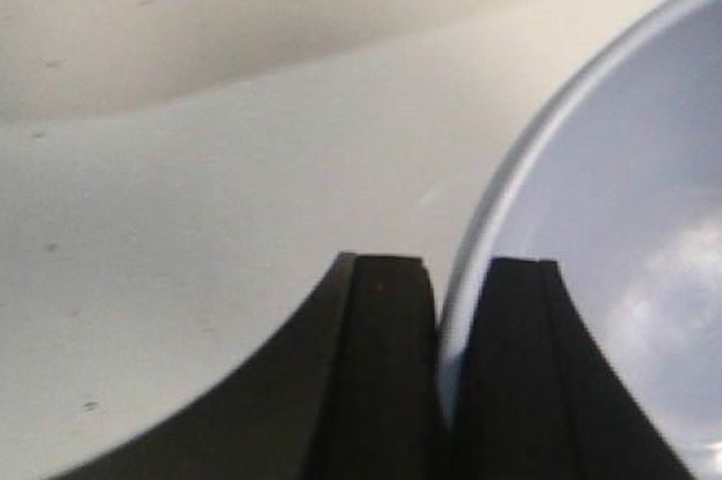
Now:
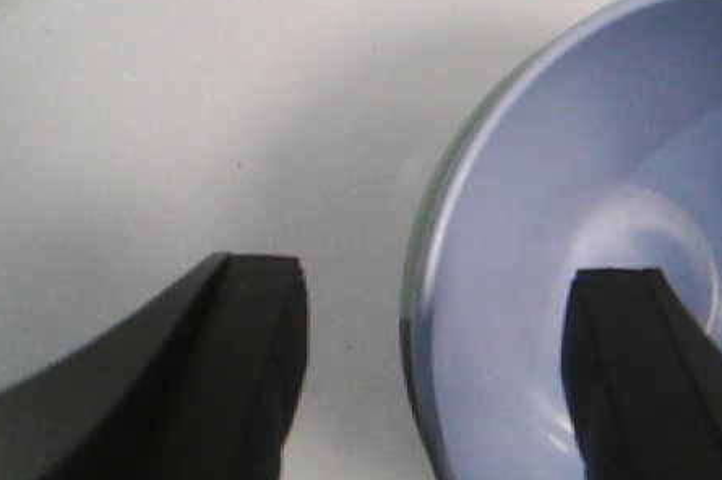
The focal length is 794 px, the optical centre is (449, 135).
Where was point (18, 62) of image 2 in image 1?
[515, 30]
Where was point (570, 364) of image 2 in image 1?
on the gripper
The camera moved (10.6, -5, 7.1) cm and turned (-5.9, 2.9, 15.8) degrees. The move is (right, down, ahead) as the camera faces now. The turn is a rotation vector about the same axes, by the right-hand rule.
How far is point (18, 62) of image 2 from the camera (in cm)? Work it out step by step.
In image 1: (515, 30)
Lens distortion: small
Without the rotation = (515, 30) rotated by (5.9, -2.9, -15.8) degrees = (433, -62)
Disparity in x = 433 − 18 = 415 px
Pixels from centre = 433 − 449 = -16 px
Depth = (focal length × move right − pixels from centre × move ahead) ÷ disparity = (794 × 10.6 − (-16) × 7.1) ÷ 415 = (8416.4 − (-113.6)) ÷ 415 = 8530 ÷ 415 = 20.6 cm
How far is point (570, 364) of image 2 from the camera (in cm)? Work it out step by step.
In image 1: it moves with the camera, so can't triangulate
Estimated depth ≈ 10.8 cm
